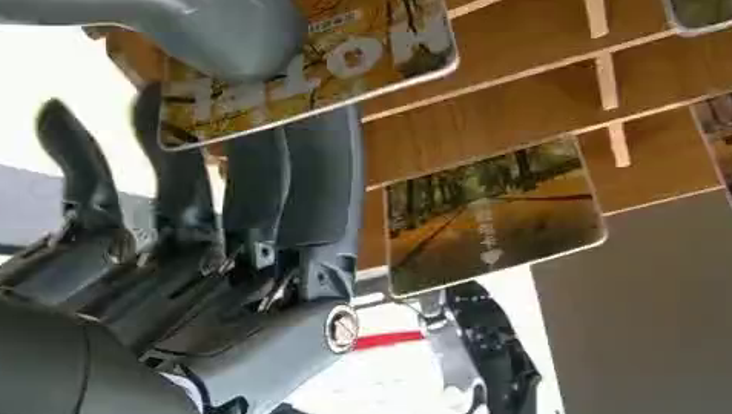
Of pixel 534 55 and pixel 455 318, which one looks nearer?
pixel 534 55

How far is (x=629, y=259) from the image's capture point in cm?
30.8

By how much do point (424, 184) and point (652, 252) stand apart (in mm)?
159

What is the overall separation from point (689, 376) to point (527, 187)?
0.519ft

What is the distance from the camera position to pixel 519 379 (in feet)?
6.903

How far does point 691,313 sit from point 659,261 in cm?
2.5

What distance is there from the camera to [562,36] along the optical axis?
16.0 centimetres

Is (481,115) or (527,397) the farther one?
(527,397)

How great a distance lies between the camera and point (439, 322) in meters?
2.058

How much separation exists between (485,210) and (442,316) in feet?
6.317

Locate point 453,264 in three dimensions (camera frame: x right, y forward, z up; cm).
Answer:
(2.2, 17.6, -1.5)

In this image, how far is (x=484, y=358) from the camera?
2.077 metres

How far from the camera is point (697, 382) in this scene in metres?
0.284

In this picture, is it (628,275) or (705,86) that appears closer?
(705,86)

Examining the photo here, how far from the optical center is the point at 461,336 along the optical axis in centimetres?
206.9

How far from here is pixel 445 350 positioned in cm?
204.5

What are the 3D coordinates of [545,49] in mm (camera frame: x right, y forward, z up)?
(42, 160, 37)

